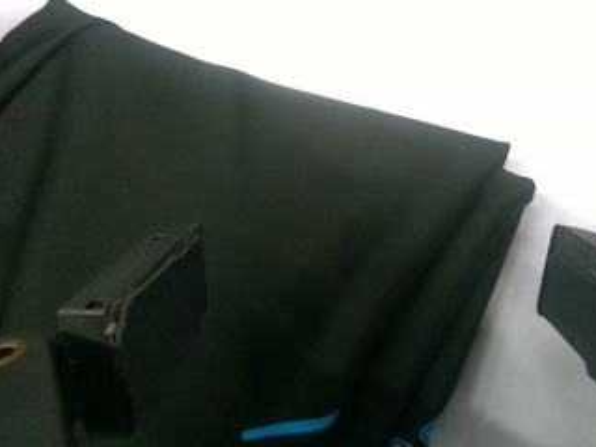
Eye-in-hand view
the spot at pixel (x=220, y=170) depth (meters) ... 0.146
camera range to the spot at pixel (x=392, y=248) (meters) ... 0.105
viewer distance to the spot at pixel (x=278, y=211) (meters) ... 0.128
viewer distance to the spot at pixel (x=382, y=179) (meters) ... 0.120
distance the spot at pixel (x=278, y=211) to the spot at pixel (x=401, y=332) (meters) ... 0.054
